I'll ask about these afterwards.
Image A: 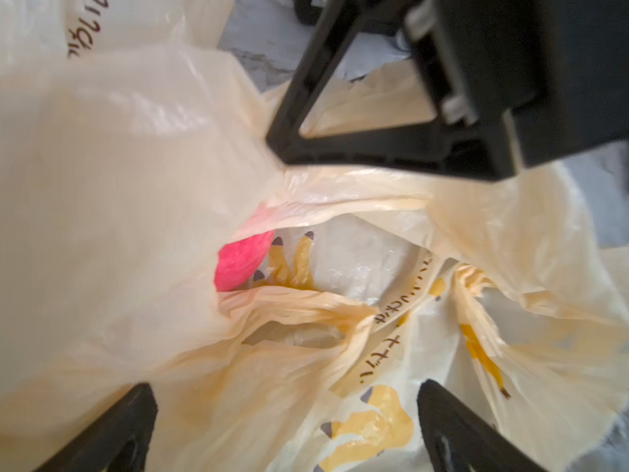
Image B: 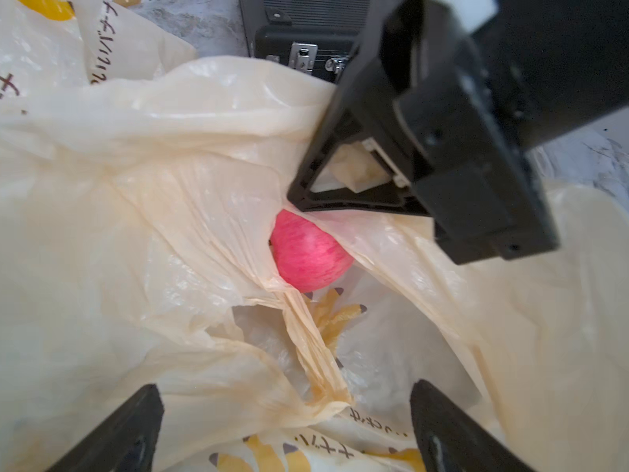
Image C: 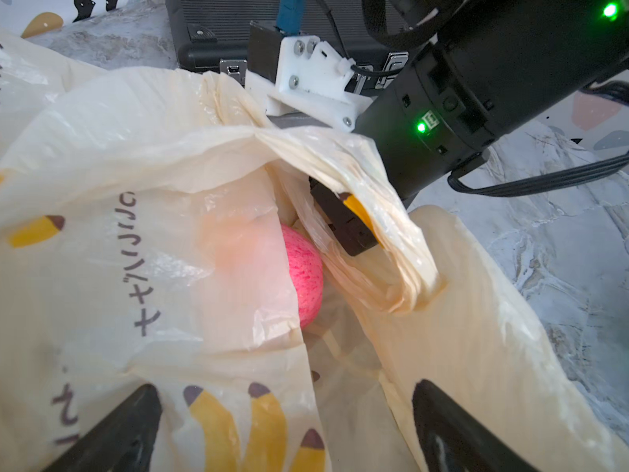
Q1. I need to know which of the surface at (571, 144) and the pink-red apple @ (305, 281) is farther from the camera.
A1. The surface at (571, 144).

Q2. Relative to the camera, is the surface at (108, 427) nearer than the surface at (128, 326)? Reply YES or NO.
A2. YES.

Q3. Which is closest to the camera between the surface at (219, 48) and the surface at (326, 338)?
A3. The surface at (326, 338).

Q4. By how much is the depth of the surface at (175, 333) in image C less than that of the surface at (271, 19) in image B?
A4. 172 millimetres.

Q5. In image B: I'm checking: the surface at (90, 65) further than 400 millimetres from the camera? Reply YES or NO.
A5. NO.

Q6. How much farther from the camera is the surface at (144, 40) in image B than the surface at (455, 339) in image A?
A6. 37 millimetres.

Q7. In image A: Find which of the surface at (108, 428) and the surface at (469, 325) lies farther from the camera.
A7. The surface at (469, 325).

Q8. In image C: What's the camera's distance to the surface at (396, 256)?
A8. Around 115 millimetres.

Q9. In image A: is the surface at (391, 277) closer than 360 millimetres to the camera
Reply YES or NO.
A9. YES.

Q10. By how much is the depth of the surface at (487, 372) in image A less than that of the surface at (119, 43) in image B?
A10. 35 millimetres.

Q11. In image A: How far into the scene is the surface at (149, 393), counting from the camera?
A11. Around 78 millimetres.

